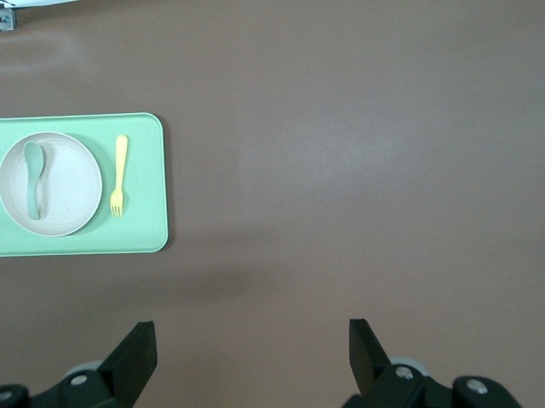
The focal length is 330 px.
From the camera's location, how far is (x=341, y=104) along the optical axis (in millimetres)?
613

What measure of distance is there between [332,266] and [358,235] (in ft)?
0.257

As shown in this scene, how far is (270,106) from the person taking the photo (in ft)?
2.024

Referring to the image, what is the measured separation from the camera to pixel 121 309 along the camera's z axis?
648mm

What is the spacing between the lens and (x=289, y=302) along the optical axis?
2.091ft

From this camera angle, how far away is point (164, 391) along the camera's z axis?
25.78 inches

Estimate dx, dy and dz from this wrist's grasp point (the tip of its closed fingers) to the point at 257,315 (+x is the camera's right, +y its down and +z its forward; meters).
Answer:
(-0.022, 0.156, 0.477)

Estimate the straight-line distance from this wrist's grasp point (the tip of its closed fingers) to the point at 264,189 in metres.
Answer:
0.471

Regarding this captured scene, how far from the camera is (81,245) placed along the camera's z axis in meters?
0.638

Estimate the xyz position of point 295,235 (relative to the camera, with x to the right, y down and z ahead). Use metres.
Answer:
(0.039, 0.057, 0.630)

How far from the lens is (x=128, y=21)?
61.5cm

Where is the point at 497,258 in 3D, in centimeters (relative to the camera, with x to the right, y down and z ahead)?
(42.4, 10.2, 62.1)

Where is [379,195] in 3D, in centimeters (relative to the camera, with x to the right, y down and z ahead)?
(19.7, -1.8, 62.1)

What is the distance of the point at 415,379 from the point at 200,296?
0.587m

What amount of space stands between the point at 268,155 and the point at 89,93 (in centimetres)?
36.3

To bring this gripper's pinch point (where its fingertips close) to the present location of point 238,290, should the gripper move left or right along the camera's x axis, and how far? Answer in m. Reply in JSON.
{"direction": "left", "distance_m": 0.060}

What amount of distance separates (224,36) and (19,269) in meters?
0.609

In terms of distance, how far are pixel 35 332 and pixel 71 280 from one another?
0.133 meters

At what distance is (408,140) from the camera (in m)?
0.613

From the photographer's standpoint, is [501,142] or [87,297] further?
[87,297]

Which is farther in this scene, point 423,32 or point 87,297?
point 87,297

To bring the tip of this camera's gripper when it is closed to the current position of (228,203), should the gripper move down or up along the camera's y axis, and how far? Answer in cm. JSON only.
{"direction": "up", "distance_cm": 6.3}

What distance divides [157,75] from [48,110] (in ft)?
0.727

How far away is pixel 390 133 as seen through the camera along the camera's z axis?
613 millimetres
